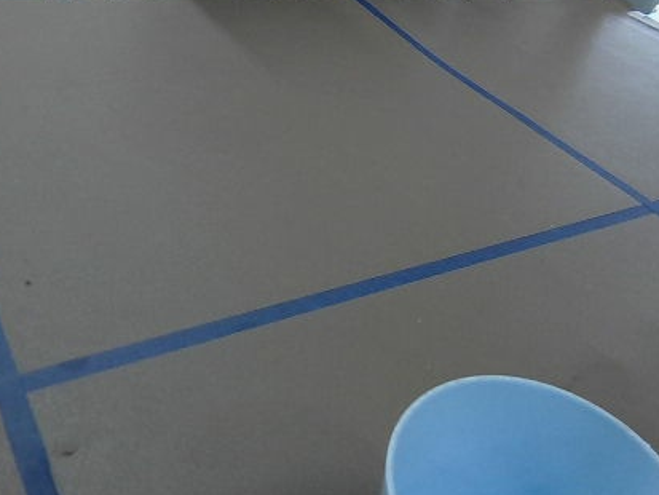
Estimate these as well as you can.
**Is the surface at 310,468 further back in the scene than the surface at 106,320? Yes or no?**
no

